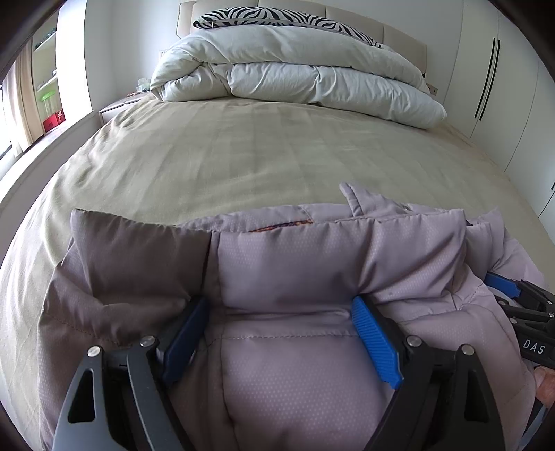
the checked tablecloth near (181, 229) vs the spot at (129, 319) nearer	Not in frame.
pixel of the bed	(225, 152)
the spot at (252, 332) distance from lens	10 cm.
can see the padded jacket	YES.
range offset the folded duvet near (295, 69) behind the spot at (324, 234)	32 cm.
